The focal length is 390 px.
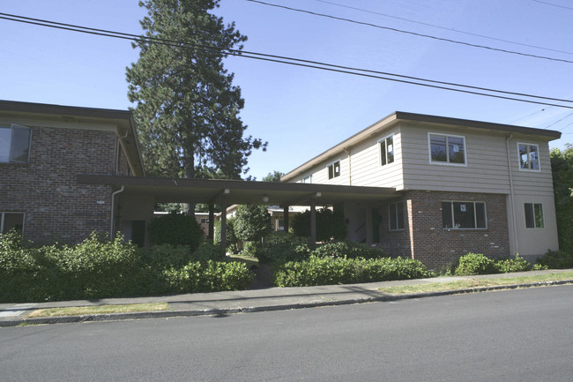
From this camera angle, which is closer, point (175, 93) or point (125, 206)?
point (125, 206)

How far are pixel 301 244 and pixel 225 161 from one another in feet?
49.1

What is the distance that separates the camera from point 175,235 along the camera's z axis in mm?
14461

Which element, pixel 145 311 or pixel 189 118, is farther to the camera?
pixel 189 118

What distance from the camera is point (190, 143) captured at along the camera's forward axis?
2666 cm

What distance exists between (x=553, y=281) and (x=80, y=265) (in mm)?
14422

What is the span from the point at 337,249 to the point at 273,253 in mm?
2400

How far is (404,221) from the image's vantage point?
15938 millimetres

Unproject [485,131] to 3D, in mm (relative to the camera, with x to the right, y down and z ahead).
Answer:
(8724, -2592, 17109)

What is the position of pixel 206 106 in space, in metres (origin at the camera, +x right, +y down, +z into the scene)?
(-5.74, -6.08, 28.03)

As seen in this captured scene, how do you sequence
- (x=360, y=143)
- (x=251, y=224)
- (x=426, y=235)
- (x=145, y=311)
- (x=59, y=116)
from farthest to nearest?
(x=251, y=224) > (x=360, y=143) > (x=426, y=235) > (x=59, y=116) > (x=145, y=311)

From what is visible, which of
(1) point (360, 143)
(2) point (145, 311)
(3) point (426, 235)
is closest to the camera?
(2) point (145, 311)

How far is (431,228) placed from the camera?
15.7 metres

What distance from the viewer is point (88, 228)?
1228cm

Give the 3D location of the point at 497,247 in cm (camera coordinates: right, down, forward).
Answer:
(913, 244, 1686)

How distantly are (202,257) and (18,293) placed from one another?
4874mm

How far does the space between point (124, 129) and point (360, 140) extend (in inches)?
404

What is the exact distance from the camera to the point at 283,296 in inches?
415

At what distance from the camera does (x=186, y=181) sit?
13320mm

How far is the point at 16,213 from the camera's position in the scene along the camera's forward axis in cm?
1205

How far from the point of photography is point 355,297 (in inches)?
403

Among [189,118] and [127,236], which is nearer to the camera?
[127,236]

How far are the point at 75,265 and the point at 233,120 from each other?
19006mm
